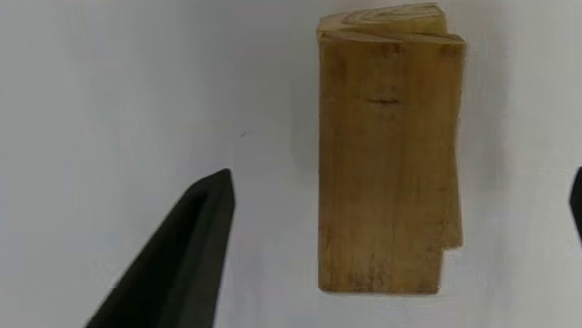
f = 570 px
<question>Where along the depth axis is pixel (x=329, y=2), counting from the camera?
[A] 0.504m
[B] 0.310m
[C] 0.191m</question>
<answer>[C] 0.191m</answer>
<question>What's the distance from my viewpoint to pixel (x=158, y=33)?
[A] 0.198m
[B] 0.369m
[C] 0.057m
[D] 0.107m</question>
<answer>[A] 0.198m</answer>
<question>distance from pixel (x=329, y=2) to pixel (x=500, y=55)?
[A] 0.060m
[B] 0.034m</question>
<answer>[A] 0.060m</answer>
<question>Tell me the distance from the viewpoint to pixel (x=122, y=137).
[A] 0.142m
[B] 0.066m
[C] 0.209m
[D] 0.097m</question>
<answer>[C] 0.209m</answer>
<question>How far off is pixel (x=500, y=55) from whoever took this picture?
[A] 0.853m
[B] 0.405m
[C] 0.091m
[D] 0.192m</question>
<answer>[D] 0.192m</answer>
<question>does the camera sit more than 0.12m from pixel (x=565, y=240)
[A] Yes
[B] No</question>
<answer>[A] Yes</answer>
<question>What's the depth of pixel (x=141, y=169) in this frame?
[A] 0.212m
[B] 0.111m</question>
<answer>[A] 0.212m</answer>
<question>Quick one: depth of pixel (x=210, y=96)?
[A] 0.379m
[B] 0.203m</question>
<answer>[B] 0.203m</answer>
